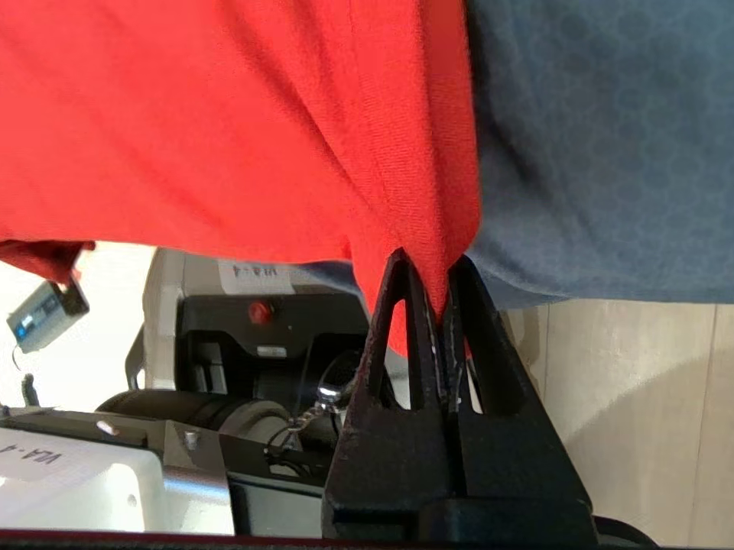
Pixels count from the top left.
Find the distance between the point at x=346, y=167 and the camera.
Maybe 15.0 cm.
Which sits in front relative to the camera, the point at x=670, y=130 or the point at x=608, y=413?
Going with the point at x=670, y=130.
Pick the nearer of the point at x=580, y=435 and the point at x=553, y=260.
the point at x=553, y=260
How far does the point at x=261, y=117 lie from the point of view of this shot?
Somewhere near 16.5 cm.
